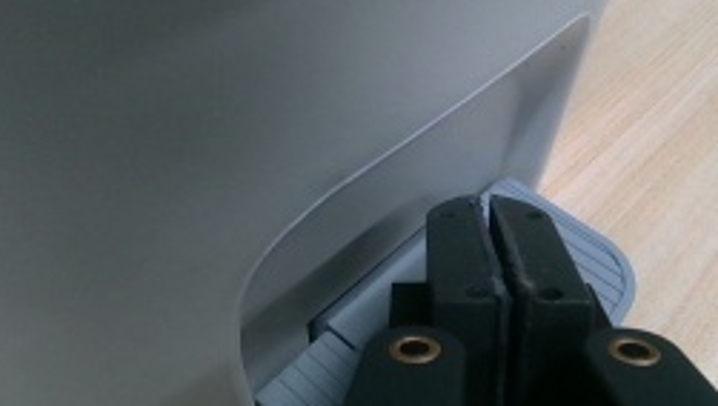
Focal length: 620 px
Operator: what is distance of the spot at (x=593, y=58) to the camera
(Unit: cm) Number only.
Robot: 20.7
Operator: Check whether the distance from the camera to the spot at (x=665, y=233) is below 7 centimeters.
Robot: no
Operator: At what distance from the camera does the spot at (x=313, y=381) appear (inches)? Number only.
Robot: 3.4
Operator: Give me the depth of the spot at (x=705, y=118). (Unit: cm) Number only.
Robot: 18.5
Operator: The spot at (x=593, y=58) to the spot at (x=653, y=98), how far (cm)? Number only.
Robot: 2.6
